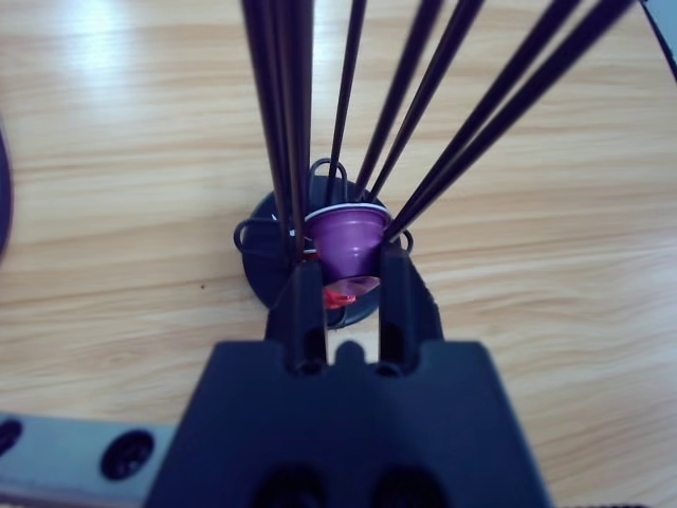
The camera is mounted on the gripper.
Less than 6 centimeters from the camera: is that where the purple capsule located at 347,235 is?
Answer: No
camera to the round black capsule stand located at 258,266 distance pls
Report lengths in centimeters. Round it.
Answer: Approximately 22 centimeters
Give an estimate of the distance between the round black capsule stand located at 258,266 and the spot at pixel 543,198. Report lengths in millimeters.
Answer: Approximately 240 millimeters
